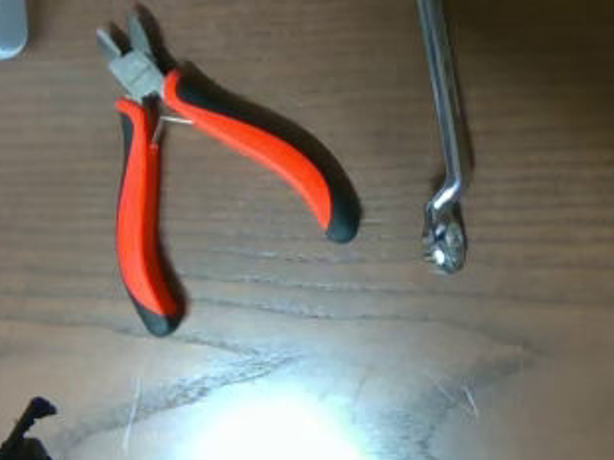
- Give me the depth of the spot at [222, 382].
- It's about 23.5 cm away.
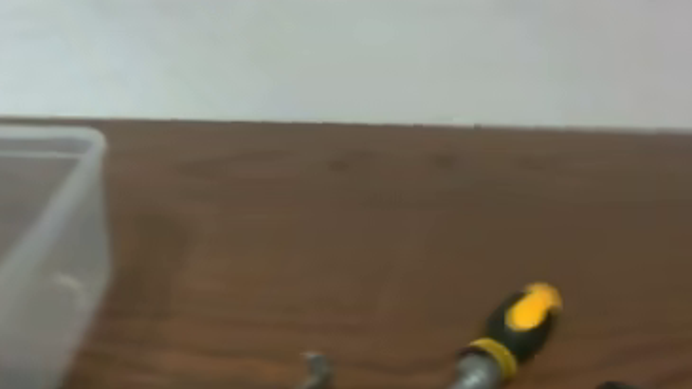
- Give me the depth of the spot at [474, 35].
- It's about 55.0 cm away.
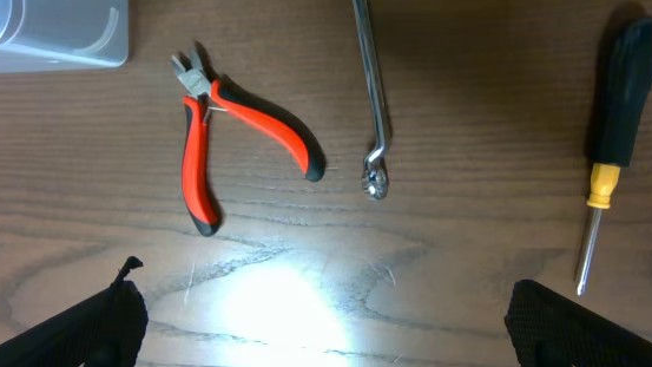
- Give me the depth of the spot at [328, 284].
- It's about 23.4 cm away.
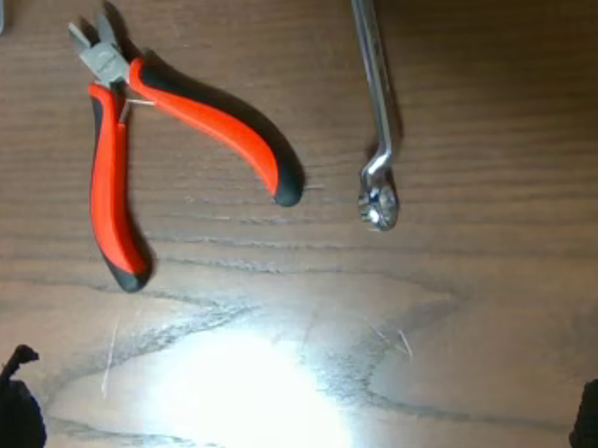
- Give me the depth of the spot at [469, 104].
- It's about 21.1 cm away.
